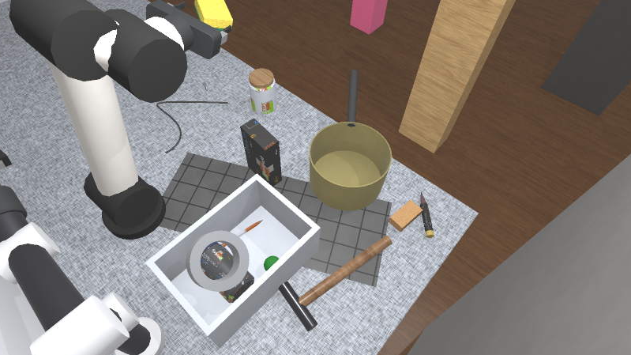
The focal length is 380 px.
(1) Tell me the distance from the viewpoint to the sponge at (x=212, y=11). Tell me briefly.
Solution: Roughly 30.2 inches from the viewpoint.
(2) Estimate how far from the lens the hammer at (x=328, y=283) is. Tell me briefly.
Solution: It's roughly 32.8 inches from the lens.
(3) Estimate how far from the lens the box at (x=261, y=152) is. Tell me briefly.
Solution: Roughly 34.6 inches from the viewpoint.
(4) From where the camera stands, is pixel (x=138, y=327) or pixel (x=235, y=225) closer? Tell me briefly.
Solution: It looks like pixel (x=138, y=327) is nearer.
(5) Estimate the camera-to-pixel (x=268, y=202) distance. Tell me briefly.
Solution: Looks like 35.6 inches.
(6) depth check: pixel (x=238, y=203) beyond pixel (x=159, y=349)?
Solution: Yes
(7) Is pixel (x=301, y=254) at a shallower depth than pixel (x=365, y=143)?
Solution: Yes
